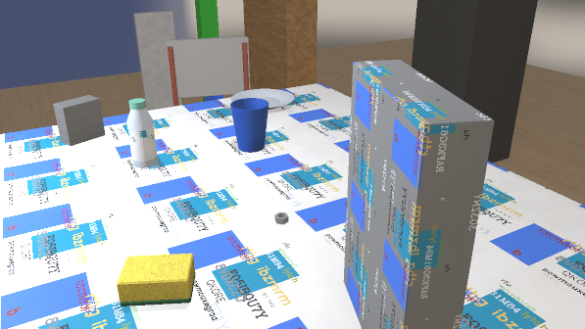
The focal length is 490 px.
| the sponge at <157, 279> depth (inches) | 23.6 |
| Euclidean the plate at <268, 95>–the sponge at <157, 279> (inches) | 33.2 |
| larger camera distance the point at <384, 178> or the bottle at <141, 135> | bottle at <141, 135> |
